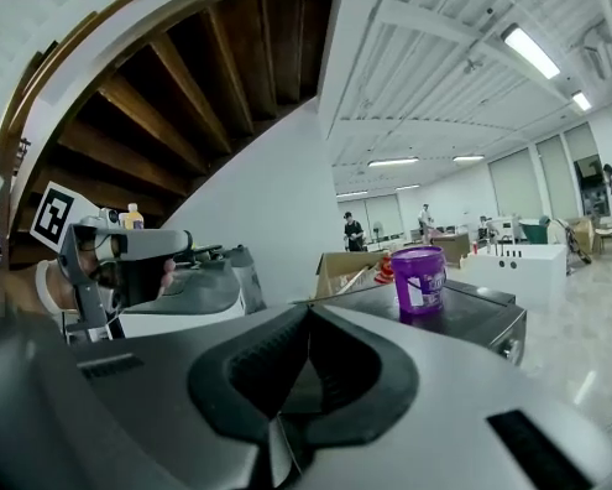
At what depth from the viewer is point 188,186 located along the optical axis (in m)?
1.52

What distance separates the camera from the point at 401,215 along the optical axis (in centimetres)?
511.0

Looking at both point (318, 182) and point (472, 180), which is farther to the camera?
point (472, 180)

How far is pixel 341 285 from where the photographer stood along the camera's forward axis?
1.28 meters

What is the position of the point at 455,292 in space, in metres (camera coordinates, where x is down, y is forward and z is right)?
(0.178, 0.534, 0.504)

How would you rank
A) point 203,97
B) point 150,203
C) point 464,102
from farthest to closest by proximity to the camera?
point 464,102
point 150,203
point 203,97

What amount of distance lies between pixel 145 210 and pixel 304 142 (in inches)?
61.78

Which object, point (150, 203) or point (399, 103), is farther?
point (399, 103)

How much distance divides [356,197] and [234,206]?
395.9 centimetres

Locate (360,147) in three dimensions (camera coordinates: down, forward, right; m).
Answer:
(-1.888, 3.260, 1.072)

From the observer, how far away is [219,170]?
1565mm

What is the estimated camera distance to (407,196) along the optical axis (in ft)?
16.09

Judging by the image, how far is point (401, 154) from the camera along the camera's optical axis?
363.8 cm

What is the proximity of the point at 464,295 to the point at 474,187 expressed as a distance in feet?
16.91

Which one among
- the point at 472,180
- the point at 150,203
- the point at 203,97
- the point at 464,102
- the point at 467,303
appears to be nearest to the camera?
the point at 467,303

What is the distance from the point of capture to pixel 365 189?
4.68 metres

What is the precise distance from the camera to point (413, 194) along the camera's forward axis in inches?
189.25

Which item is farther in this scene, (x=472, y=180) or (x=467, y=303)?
(x=472, y=180)

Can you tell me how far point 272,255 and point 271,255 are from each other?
0.01 metres

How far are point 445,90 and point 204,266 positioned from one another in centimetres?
313.4

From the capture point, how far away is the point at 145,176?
37.55 inches

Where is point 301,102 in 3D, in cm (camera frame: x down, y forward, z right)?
(-141.7, 154.0, -5.9)

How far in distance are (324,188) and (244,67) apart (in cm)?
120.2
